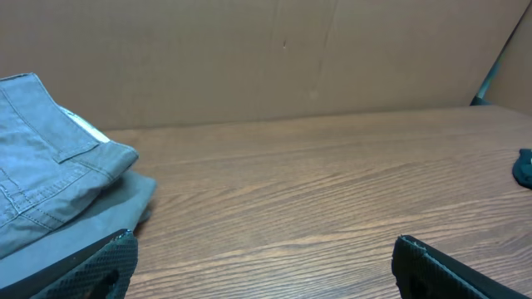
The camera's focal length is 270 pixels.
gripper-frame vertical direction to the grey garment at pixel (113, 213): down
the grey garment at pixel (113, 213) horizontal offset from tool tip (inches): left by 6.4
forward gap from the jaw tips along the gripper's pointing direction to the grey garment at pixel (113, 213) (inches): 6.2
